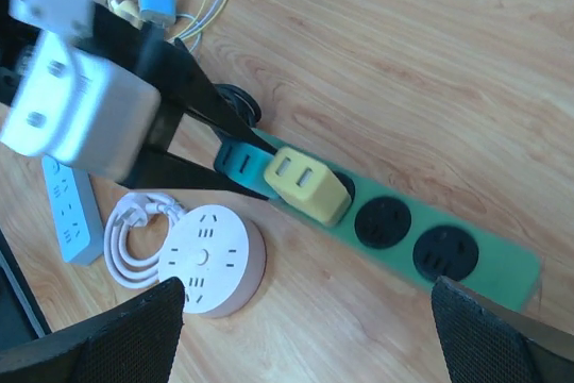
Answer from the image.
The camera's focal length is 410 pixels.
On a slide of this picture viewed from its reverse side, which way from the green power strip at pixel (504, 275) is the blue power strip at pixel (77, 218), right or left?
Right
Explaining to a person looking back at the camera: is the green power strip at pixel (504, 275) on their right or left relative to the blue power strip at pixel (77, 218)?
Left
If the true camera distance of the blue power strip at pixel (77, 218) were mistakenly recorded as the distance of the green power strip at pixel (504, 275), would the recorded value for the green power strip at pixel (504, 275) be too low or too high?
Too high
